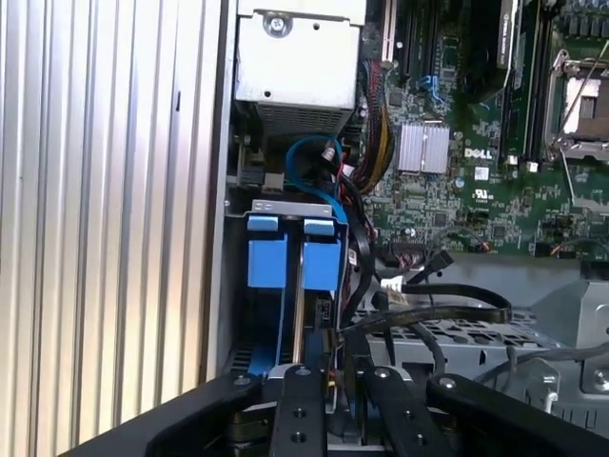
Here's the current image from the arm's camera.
When the surface at (264, 154) and the surface at (401, 174) are compared by camera distance, the farther is the surface at (401, 174).
The camera sees the surface at (478, 192) at a depth of 0.348 meters.
The surface at (247, 389) sits deeper in the scene than the surface at (408, 428), by 0.022 meters.
The surface at (322, 231) is at a depth of 0.205 meters.
A straight line from the surface at (247, 389) to the surface at (322, 231) would be 0.112 meters long.
Relative to the camera, the surface at (42, 229) sits at a depth of 0.350 meters.
